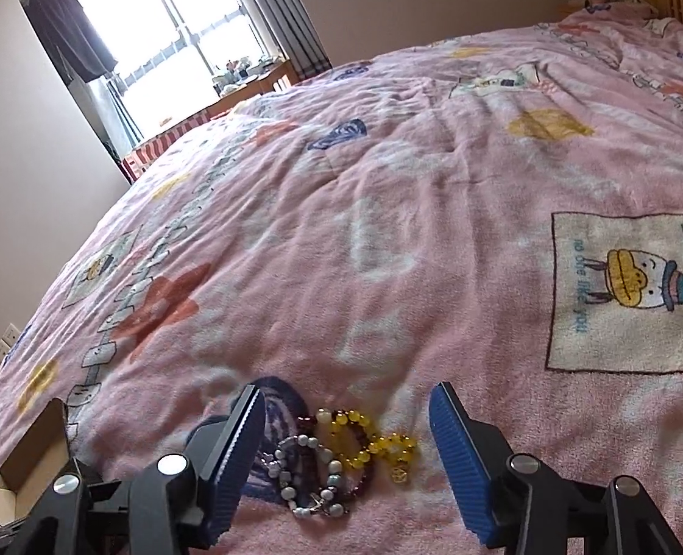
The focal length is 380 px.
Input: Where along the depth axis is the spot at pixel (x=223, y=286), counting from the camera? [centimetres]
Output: about 42.2 centimetres
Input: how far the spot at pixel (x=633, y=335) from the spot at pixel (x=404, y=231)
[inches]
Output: about 9.5 inches
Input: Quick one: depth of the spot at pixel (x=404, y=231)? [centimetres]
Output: about 37.7 centimetres
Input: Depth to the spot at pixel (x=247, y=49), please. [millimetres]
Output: about 2222 millimetres
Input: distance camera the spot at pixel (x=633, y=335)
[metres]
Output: about 0.198 metres
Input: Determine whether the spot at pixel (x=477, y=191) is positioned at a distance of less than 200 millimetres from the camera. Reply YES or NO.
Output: NO
